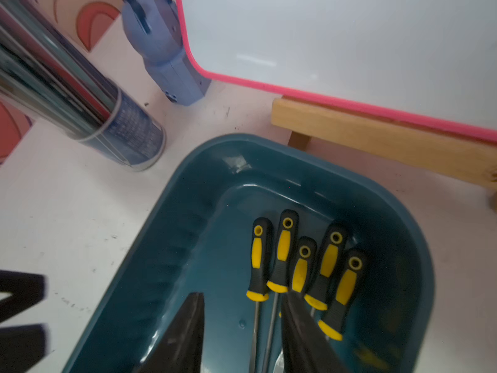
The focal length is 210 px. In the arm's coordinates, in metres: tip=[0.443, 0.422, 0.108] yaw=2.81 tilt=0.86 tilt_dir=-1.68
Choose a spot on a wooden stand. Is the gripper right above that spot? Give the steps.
Wooden stand: pixel (475, 166)
Going straight down, the gripper lands at: (273, 291)
Gap right in the image ≈ 0.124 m
Gap up in the image ≈ 0.068 m
Image right, in the arm's axes = (cos(yaw), sin(yaw)) = (cos(2.81), sin(2.81)) = (-0.946, 0.326)
Image up, in the arm's axes = (-sin(yaw), cos(yaw)) = (-0.326, -0.946)
Move = gap right × image right + gap up × image up = 0.124 × (-0.946, 0.326) + 0.068 × (-0.326, -0.946) = (-0.139, -0.024) m
Goal = tip + move = (0.443, 0.422) + (-0.139, -0.024) = (0.304, 0.398) m
Length of the move = √((-0.139)² + (-0.024)²) = 0.141 m
Lined up (within 0.02 m)? 0.141 ≥ 0.02, so no
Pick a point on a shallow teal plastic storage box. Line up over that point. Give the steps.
Shallow teal plastic storage box: pixel (243, 177)
Going straight down, the gripper lands at: (273, 291)
Gap right in the image ≈ -0.027 m
Gap up in the image ≈ 0.094 m
Image right, in the arm's axes = (cos(yaw), sin(yaw)) = (cos(2.81), sin(2.81)) = (-0.946, 0.326)
Image up, in the arm's axes = (-sin(yaw), cos(yaw)) = (-0.326, -0.946)
Move = gap right × image right + gap up × image up = -0.027 × (-0.946, 0.326) + 0.094 × (-0.326, -0.946) = (-0.005, -0.098) m
Goal = tip + move = (0.443, 0.422) + (-0.005, -0.098) = (0.438, 0.324) m
Length of the move = √((-0.005)² + (-0.098)²) = 0.098 m
Lined up before moving (within 0.02 m)? 0.098 ≥ 0.02, so no
